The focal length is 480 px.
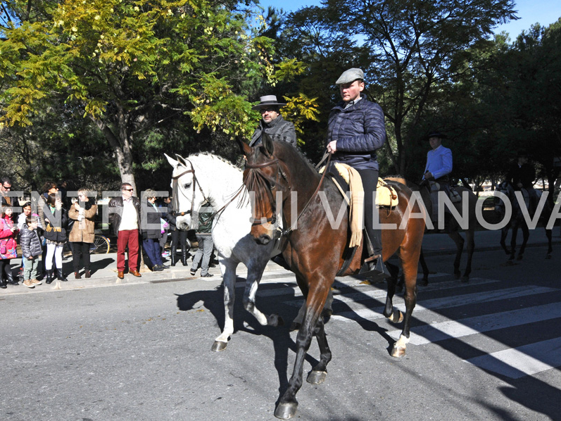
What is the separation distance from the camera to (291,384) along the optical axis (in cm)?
400

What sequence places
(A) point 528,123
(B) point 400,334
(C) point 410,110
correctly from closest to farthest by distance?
(B) point 400,334 < (C) point 410,110 < (A) point 528,123

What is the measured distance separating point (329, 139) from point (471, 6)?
1303 cm

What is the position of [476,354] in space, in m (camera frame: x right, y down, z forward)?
(2.18, 1.60, 5.40)

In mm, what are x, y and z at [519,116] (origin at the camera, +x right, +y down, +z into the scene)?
(12359, -4869, 25287)

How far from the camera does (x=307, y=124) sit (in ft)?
62.8

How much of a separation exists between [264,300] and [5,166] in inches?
775

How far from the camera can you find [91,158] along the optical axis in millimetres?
18526

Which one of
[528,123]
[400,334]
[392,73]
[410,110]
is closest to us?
[400,334]

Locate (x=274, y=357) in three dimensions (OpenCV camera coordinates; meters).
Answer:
(-0.07, 1.61, 5.31)

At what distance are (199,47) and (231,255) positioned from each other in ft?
30.0

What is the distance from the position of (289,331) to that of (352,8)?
13.2 m

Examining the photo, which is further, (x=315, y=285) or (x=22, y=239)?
(x=22, y=239)

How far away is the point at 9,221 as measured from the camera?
1061 centimetres

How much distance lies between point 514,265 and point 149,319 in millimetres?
9485

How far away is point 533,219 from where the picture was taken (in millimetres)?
13957

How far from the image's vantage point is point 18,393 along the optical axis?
171 inches

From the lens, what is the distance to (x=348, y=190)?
4.73m

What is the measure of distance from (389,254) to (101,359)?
340 cm

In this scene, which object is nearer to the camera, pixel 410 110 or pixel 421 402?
pixel 421 402

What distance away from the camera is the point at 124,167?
14.7 m

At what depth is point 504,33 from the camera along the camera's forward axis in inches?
2061

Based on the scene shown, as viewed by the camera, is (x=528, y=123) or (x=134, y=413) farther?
(x=528, y=123)
